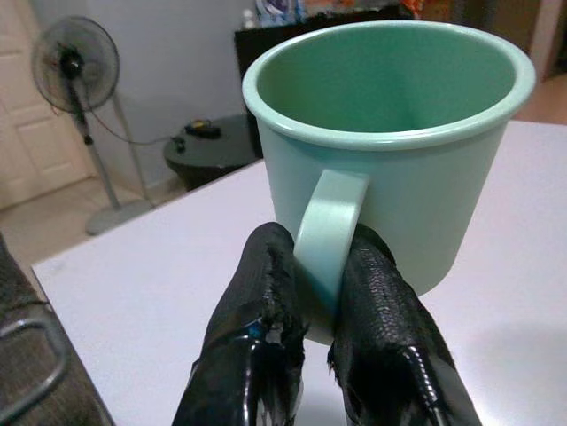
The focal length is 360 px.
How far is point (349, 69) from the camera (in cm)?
14.2
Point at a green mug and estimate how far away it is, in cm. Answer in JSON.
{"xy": [389, 152], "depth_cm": 8.1}
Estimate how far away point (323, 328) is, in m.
0.080
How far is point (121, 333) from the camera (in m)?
0.316
